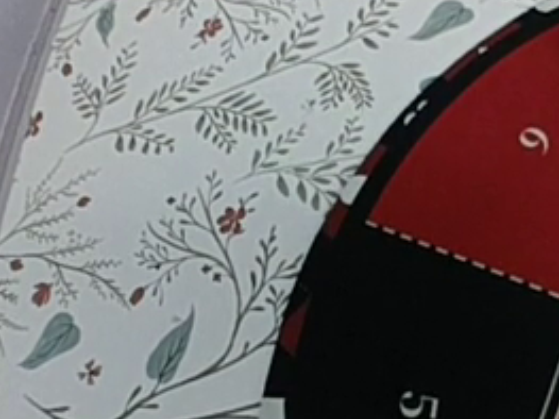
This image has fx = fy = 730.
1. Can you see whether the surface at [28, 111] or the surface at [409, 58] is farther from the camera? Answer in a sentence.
The surface at [28, 111] lies farther out.
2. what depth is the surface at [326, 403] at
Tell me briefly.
Close to 10.0 inches.
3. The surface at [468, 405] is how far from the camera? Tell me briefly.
About 9.3 inches.
